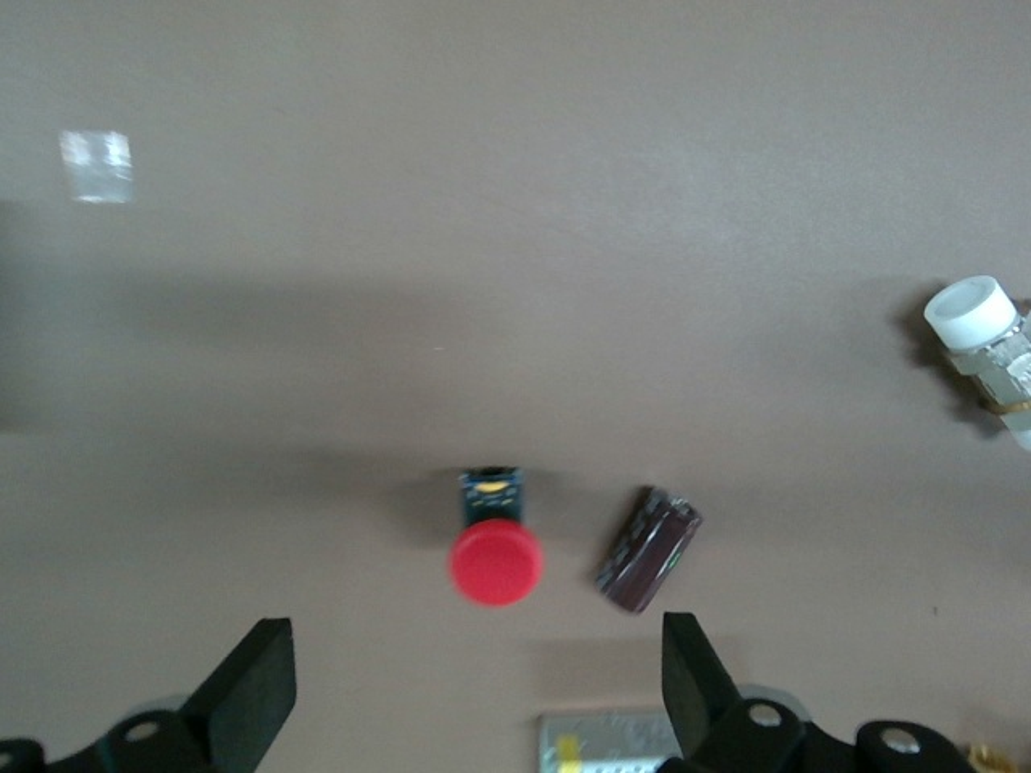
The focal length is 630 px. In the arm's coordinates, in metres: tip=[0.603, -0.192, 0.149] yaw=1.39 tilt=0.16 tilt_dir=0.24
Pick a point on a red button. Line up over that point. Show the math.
Red button: pixel (495, 562)
Going straight down, the gripper lands at: (479, 442)
Gap right in the picture: about 0.005 m
Gap up in the picture: about -0.027 m
Picture right, in the arm's axes = (cos(yaw), sin(yaw)) = (cos(1.39), sin(1.39)) = (0.180, 0.984)
Picture up, in the arm's axes = (-sin(yaw), cos(yaw)) = (-0.984, 0.180)
Move = gap right * picture right + gap up * picture up = 0.005 * (0.180, 0.984) + (-0.027) * (-0.984, 0.180) = (0.027, 0.000) m
Goal = tip + move = (0.603, -0.192) + (0.027, 0.000) = (0.630, -0.192) m
Length of the move = sqrt(0.027^2 + 0.000^2) = 0.027 m
Lined up before moving (within 0.02 m)? 0.027 >= 0.02, so no
